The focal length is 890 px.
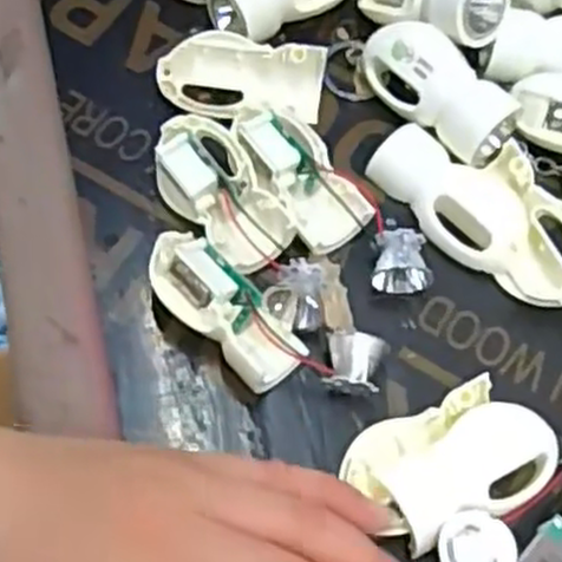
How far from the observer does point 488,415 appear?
0.311m

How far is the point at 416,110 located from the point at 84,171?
5.27 inches

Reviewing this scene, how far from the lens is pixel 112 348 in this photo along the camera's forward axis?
32.0 centimetres

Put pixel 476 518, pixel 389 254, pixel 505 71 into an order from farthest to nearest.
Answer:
pixel 505 71 > pixel 389 254 > pixel 476 518

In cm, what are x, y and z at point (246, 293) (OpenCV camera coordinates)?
(-1.3, 0.4, 31.4)

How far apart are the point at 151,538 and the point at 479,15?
237mm

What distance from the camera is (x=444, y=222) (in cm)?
34.7

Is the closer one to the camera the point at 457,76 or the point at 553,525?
the point at 553,525

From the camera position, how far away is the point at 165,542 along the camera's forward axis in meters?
0.226

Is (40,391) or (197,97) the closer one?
(40,391)

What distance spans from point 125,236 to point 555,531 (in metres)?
0.181

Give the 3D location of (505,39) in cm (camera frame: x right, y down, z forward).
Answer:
(9.0, -9.7, 36.7)

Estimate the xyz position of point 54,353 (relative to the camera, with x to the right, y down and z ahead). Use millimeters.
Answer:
(-80, 25, 308)

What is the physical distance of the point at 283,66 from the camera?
0.363m

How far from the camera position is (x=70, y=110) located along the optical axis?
0.361 metres

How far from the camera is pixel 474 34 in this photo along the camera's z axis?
354mm

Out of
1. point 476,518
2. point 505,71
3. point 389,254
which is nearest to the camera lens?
point 476,518

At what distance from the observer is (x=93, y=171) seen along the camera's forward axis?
35.0cm

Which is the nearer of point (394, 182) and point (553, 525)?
point (553, 525)

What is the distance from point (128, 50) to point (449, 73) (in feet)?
0.441

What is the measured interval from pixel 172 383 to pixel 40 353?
0.048m

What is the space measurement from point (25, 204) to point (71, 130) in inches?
1.68

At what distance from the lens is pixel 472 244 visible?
34.2 centimetres
